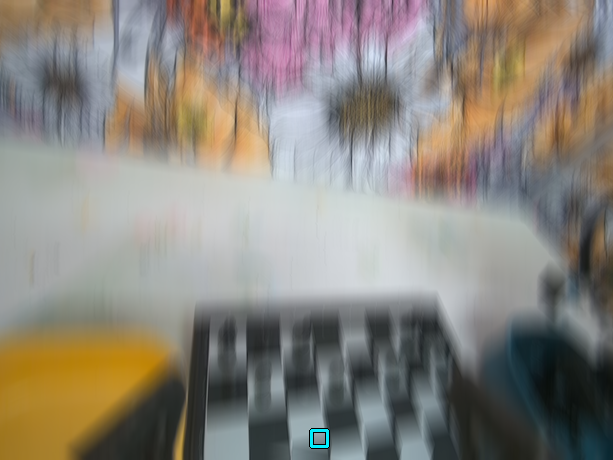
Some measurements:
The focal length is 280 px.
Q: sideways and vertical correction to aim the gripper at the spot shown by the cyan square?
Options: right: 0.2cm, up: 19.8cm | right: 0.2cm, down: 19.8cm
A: right: 0.2cm, down: 19.8cm
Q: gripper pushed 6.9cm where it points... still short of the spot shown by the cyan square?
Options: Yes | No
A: Yes
